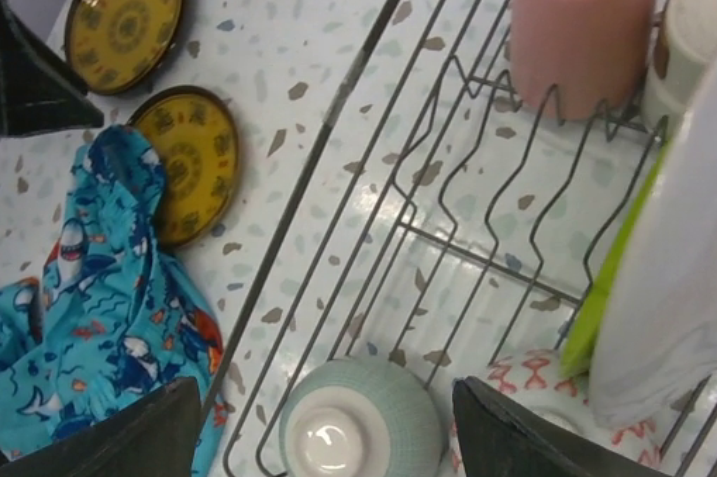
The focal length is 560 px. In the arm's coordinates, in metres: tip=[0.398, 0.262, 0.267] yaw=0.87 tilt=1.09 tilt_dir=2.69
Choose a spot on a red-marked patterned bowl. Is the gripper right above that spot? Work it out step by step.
Red-marked patterned bowl: pixel (530, 379)
Spot straight below the gripper: (490, 396)
Gap right in the picture ≈ 0.034 m
Gap up in the picture ≈ 0.008 m
Picture right, in the arm's axes = (cos(yaw), sin(yaw)) = (cos(0.87), sin(0.87)) = (0.645, 0.764)
Picture up, in the arm's axes = (-sin(yaw), cos(yaw)) = (-0.764, 0.645)
Move = gap right × picture right + gap up × picture up = 0.034 × (0.645, 0.764) + 0.008 × (-0.764, 0.645) = (0.016, 0.031) m
Target = tip + move = (0.398, 0.262) + (0.016, 0.031) = (0.414, 0.293) m
Distance to move = √(0.016² + 0.031²) = 0.035 m
Lined up (within 0.02 m)? 0.035 ≥ 0.02, so no
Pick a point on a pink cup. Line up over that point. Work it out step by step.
Pink cup: pixel (579, 35)
Spot straight below the gripper: (490, 396)
Gap right in the picture ≈ 0.071 m
Gap up in the picture ≈ 0.174 m
Picture right, in the arm's axes = (cos(yaw), sin(yaw)) = (cos(0.87), sin(0.87)) = (0.645, 0.764)
Picture up, in the arm's axes = (-sin(yaw), cos(yaw)) = (-0.764, 0.645)
Move = gap right × picture right + gap up × picture up = 0.071 × (0.645, 0.764) + 0.174 × (-0.764, 0.645) = (-0.087, 0.166) m
Target = tip + move = (0.398, 0.262) + (-0.087, 0.166) = (0.311, 0.428) m
Distance to move = √((-0.087)² + 0.166²) = 0.187 m
Lined up before moving (within 0.02 m)? 0.187 ≥ 0.02, so no
